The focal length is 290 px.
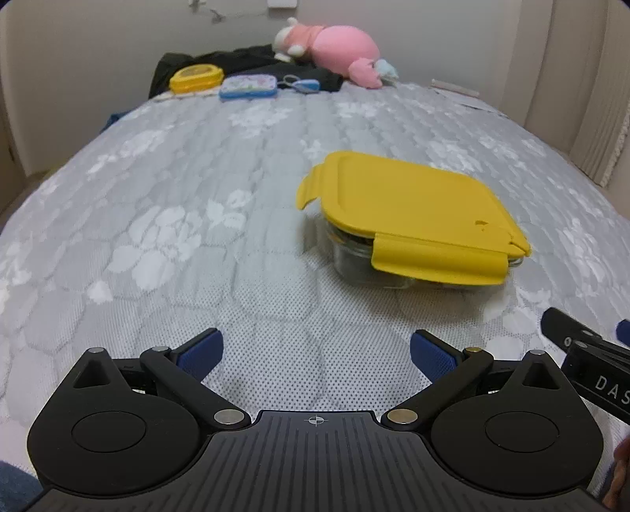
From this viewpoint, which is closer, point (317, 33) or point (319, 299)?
point (319, 299)

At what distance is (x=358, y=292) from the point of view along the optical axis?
247 mm

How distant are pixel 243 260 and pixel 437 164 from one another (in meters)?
0.371

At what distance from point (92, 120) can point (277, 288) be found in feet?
5.580

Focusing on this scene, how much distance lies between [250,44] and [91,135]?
40.54 inches

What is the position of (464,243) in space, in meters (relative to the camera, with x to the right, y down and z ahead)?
(0.110, -0.012, 0.197)

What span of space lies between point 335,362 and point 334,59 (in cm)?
99.5

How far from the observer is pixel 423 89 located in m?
1.029

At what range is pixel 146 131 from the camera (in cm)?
48.7

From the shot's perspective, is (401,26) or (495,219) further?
(401,26)

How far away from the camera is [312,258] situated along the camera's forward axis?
0.270m

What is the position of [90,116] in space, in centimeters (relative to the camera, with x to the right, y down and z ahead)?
(-123.8, -79.2, 112.6)

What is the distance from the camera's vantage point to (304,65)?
911 mm

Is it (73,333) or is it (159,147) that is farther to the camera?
(159,147)

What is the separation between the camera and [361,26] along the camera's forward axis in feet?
3.192

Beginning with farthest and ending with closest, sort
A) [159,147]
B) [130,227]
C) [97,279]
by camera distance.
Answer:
[159,147] → [130,227] → [97,279]

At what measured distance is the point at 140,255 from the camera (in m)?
0.251

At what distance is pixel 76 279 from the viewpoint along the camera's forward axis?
0.220 metres

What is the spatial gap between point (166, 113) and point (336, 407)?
2.277 feet

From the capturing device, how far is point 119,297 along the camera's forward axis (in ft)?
0.701

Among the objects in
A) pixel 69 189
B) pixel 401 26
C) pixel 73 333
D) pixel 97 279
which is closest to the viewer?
pixel 73 333

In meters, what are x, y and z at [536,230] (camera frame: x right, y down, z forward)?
(0.330, -0.044, 0.347)

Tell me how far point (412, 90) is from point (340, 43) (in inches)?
13.09
